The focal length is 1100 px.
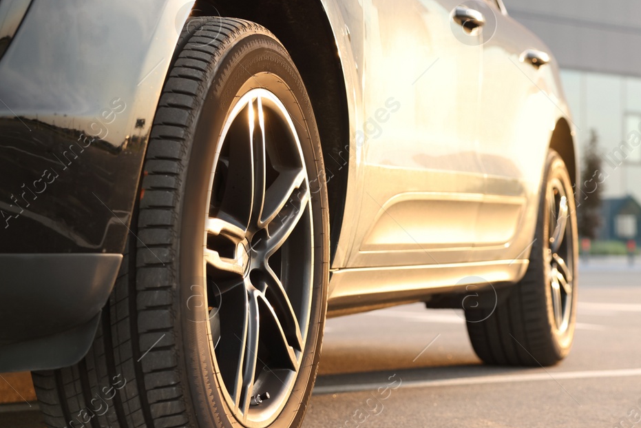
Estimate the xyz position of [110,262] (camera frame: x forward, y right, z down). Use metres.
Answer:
(1.92, -0.37, 0.08)

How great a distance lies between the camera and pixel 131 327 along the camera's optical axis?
2.05m

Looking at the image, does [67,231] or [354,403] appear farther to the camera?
[354,403]

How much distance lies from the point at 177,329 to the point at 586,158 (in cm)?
2873

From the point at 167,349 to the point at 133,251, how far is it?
0.19m

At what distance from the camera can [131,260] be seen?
2.04 meters

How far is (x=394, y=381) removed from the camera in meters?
4.35

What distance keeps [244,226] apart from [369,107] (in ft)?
2.18

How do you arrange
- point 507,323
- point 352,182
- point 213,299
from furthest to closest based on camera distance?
point 507,323 → point 352,182 → point 213,299

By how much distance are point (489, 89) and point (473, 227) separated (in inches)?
20.0

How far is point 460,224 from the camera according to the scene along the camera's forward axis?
12.0ft

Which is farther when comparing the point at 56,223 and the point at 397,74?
the point at 397,74

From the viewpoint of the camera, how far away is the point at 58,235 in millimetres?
1861

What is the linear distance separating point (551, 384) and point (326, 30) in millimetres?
2142

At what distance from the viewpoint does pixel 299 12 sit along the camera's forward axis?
104 inches

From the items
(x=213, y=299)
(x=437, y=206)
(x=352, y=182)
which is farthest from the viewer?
(x=437, y=206)

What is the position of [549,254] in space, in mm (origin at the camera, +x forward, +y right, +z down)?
(4797, 1001, 177)

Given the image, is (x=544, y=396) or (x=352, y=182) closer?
(x=352, y=182)

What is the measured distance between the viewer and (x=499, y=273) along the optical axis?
418 cm

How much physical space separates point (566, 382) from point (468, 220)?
1003mm

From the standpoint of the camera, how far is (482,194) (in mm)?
3784

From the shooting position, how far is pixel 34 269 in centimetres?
184

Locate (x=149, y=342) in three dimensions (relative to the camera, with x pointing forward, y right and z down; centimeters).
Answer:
(204, -32, 24)
